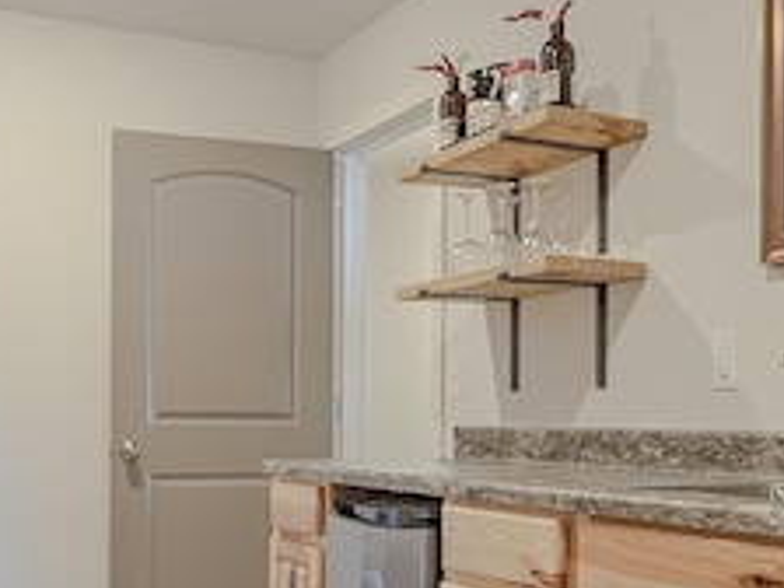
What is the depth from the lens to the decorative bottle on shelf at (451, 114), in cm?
297.8
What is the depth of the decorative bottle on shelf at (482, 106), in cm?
290.6
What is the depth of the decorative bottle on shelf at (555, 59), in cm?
274.0
